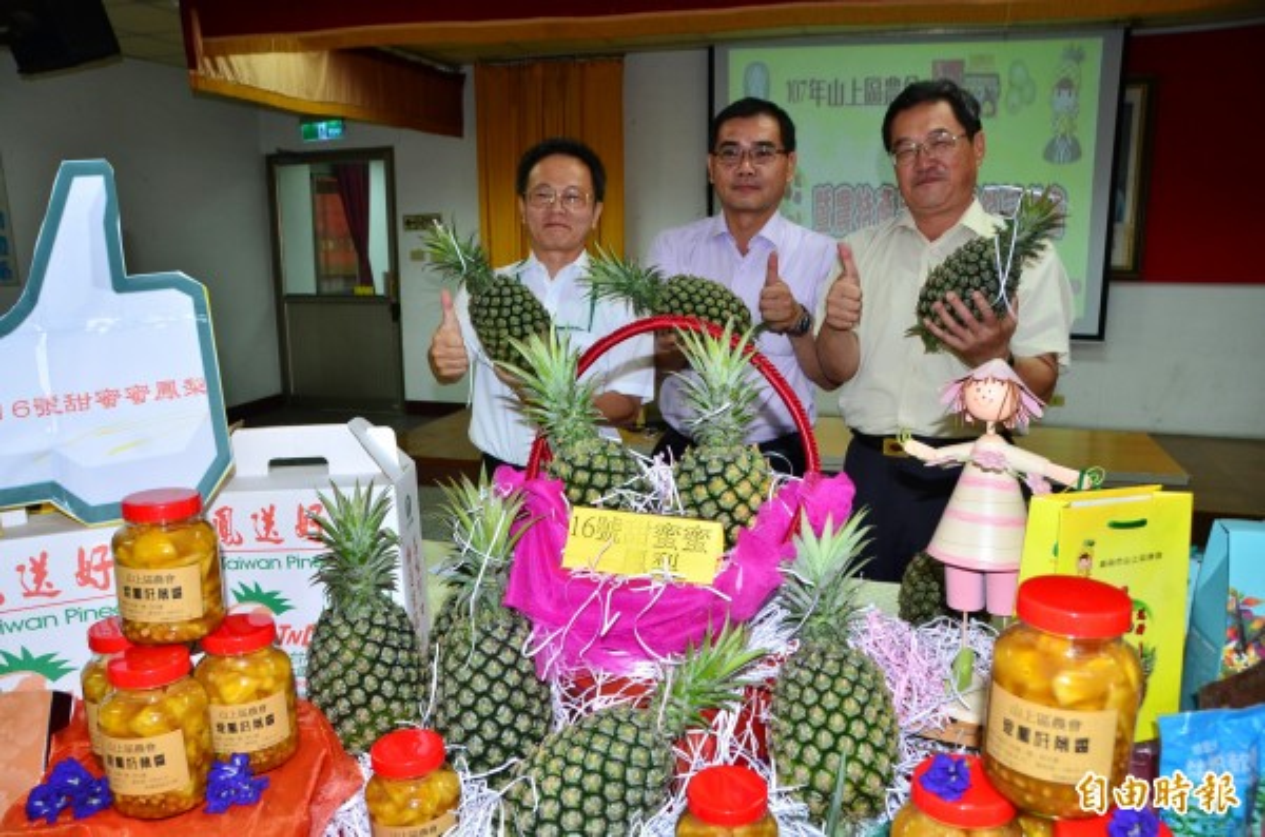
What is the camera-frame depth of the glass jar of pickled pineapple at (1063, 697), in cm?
73.1
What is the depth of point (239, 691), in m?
0.956
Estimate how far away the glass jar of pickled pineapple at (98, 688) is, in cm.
95.0
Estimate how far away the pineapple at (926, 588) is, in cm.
135.3
